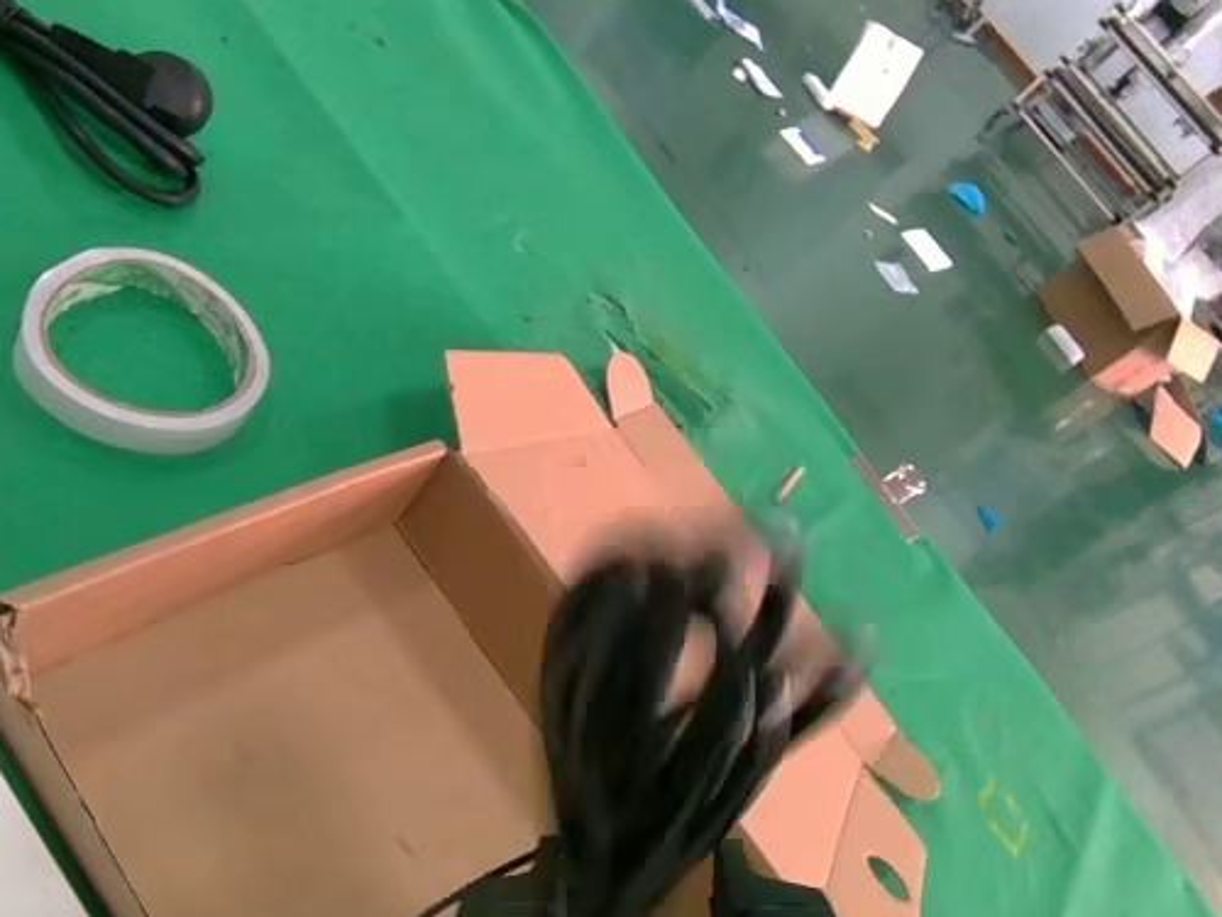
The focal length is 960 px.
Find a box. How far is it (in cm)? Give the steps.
Position in the image: (1105, 297)
Opposite edges: (1076, 262), (1167, 377)
Apparent size = √((1167 − 1076)² + (377 − 262)²) = 147 px
Actual size ≈ 55.7 cm
Distance from the camera = focal length × actual size ÷ apparent size = 960 × 55.7 ÷ 147 = 363.8 cm
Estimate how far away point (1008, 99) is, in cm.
546.3
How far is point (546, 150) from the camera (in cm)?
66.6
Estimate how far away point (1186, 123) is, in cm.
501.8
